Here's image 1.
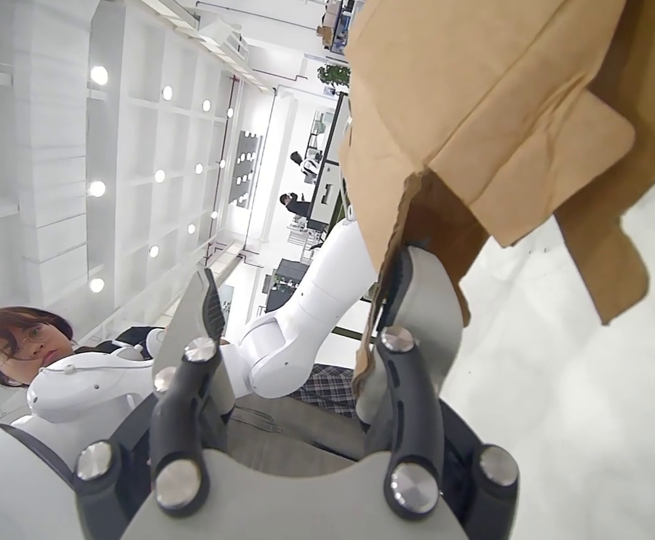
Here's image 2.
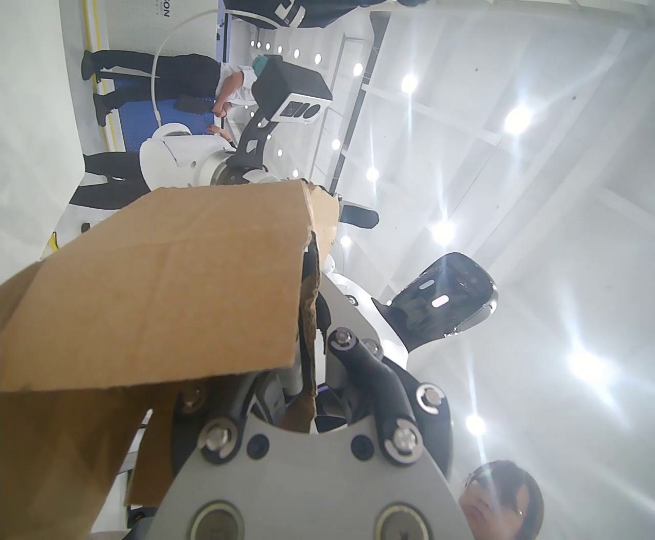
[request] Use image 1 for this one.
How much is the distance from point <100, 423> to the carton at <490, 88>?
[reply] roughly 0.52 m
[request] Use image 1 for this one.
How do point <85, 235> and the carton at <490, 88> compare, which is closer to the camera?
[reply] the carton at <490, 88>
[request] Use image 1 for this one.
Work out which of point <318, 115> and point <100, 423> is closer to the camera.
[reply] point <100, 423>
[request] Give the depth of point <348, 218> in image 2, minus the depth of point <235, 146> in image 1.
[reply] -5.97 m
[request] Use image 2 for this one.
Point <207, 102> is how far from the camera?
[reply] roughly 2.21 m
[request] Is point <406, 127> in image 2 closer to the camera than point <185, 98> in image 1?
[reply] yes
